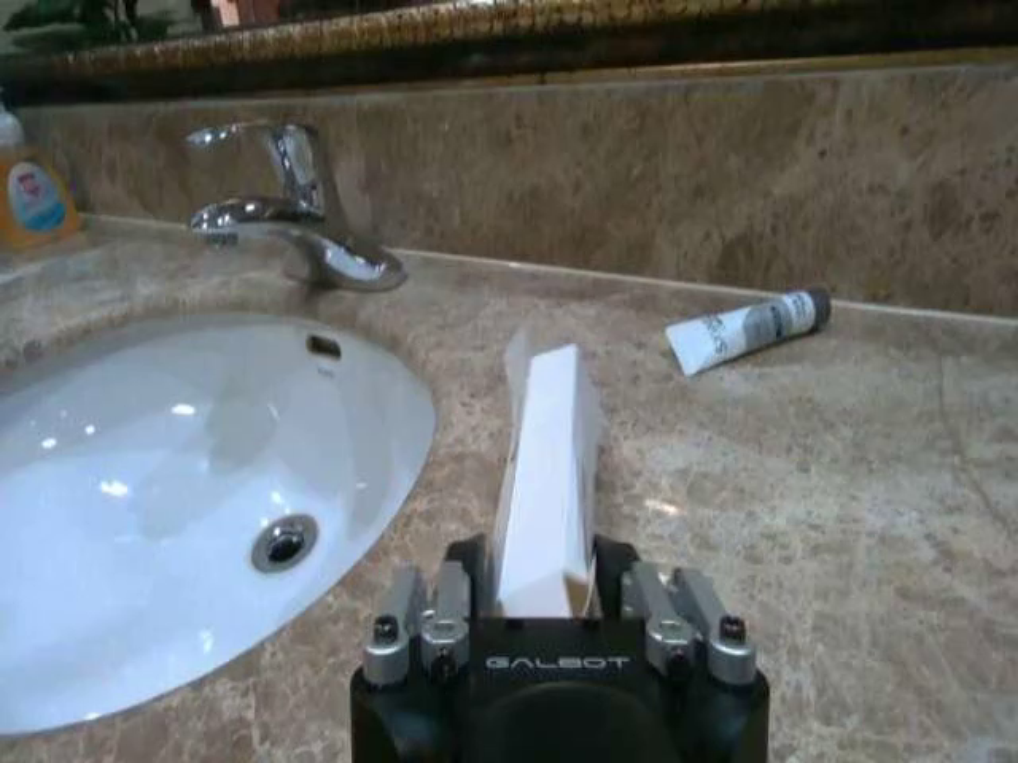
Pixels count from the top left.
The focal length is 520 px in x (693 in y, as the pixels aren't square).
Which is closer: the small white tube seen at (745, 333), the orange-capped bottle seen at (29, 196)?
small white tube
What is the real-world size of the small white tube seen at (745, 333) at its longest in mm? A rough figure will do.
117
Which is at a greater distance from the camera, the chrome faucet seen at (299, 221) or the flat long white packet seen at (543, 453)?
chrome faucet
